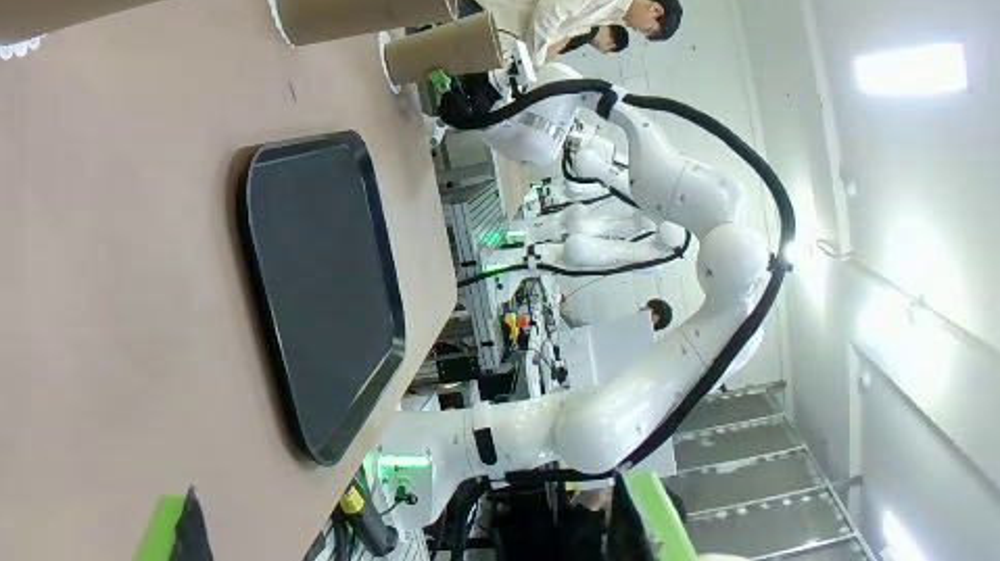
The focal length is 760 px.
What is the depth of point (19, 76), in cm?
32.6
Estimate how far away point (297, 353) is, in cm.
60.6
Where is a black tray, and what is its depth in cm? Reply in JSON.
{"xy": [310, 211], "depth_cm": 69.3}
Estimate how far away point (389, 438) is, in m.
1.119
